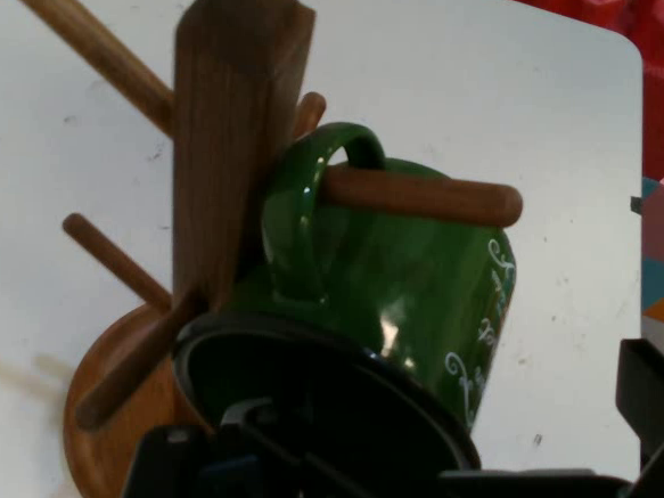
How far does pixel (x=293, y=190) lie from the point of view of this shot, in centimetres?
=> Roughly 16 centimetres from the viewpoint.
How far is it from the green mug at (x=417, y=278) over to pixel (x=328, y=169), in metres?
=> They're about 0.04 metres apart.
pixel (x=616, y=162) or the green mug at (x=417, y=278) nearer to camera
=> The green mug at (x=417, y=278) is the nearer one.
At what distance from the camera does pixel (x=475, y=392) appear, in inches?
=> Roughly 7 inches from the viewpoint.
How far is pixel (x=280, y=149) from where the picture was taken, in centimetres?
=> That's 17 centimetres.
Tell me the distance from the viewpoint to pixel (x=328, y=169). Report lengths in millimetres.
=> About 169 millimetres.
